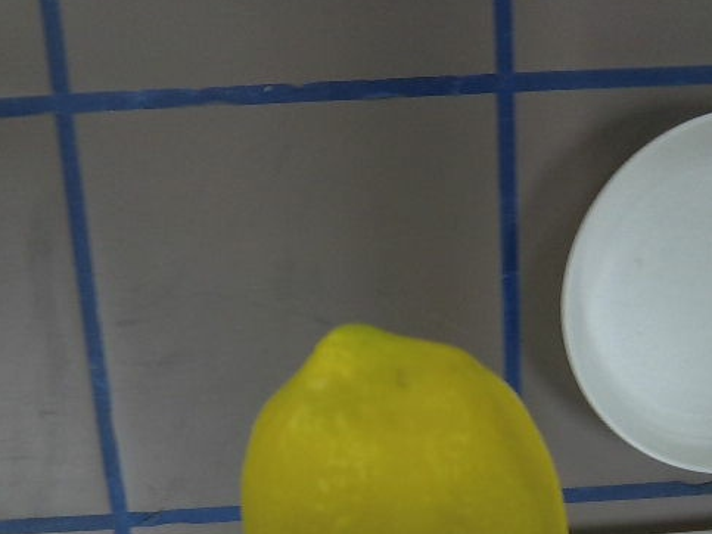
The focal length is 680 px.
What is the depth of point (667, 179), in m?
0.374
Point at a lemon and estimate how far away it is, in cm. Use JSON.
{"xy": [404, 522], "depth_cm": 12.3}
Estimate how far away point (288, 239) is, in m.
0.380
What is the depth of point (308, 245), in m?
0.381
